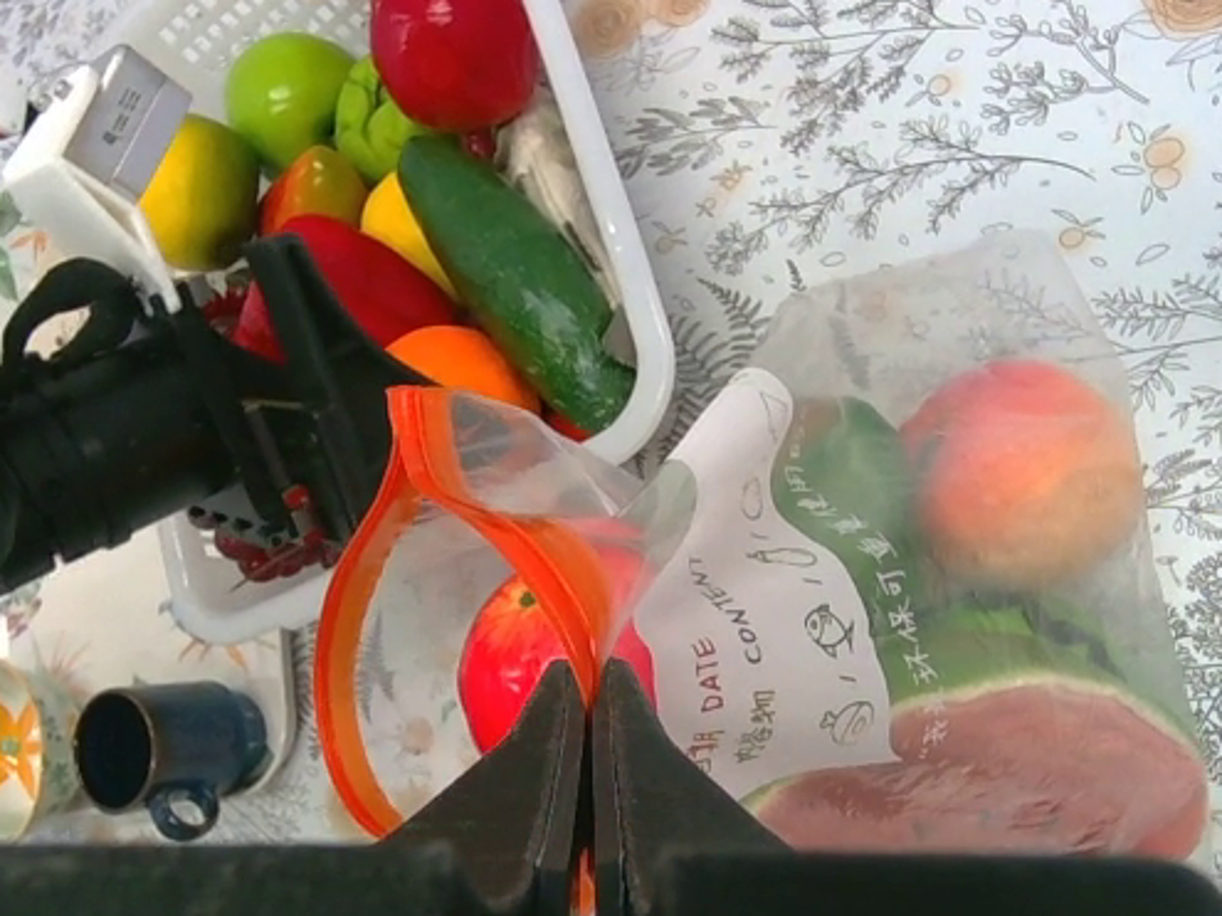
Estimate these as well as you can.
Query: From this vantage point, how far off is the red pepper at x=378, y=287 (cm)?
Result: around 41 centimeters
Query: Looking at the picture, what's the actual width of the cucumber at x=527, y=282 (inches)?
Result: around 2 inches
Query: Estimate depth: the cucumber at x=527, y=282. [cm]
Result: around 37 centimeters
